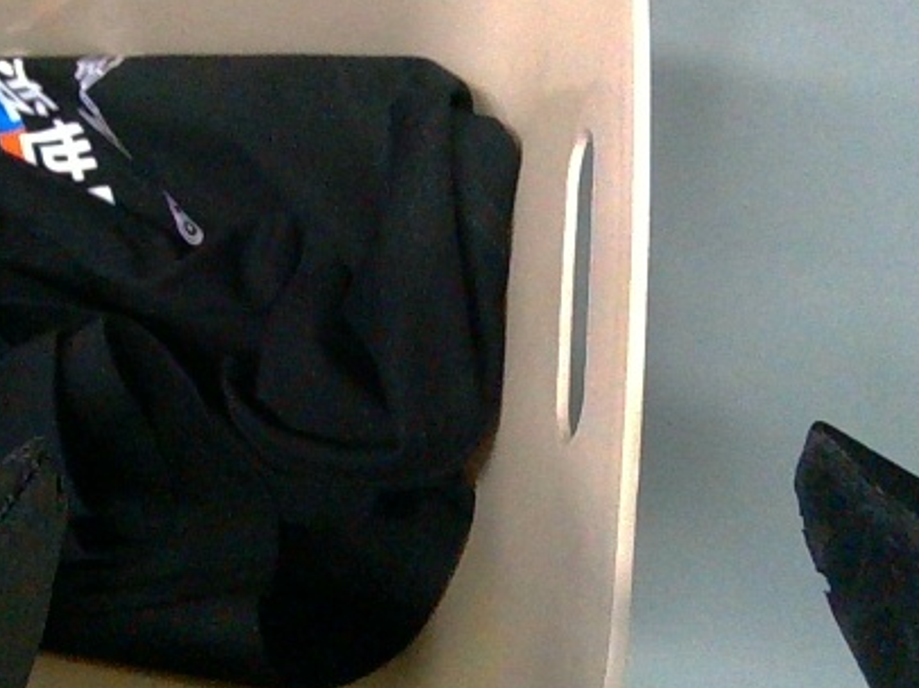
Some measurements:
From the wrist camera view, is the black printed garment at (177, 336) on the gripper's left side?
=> Yes
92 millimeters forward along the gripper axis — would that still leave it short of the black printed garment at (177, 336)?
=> Yes
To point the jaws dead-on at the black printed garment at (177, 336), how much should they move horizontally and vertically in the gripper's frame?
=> Left by 70 millimeters / down by 135 millimeters
